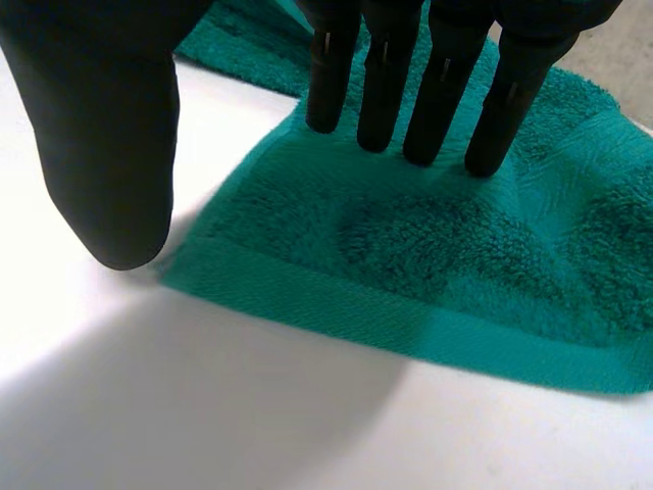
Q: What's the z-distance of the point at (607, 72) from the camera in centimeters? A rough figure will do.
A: 58
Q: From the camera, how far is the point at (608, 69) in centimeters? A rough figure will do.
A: 57
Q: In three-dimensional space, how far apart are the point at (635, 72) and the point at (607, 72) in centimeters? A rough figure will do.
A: 3
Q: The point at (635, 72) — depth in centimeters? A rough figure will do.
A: 56
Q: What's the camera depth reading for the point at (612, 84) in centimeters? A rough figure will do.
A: 58
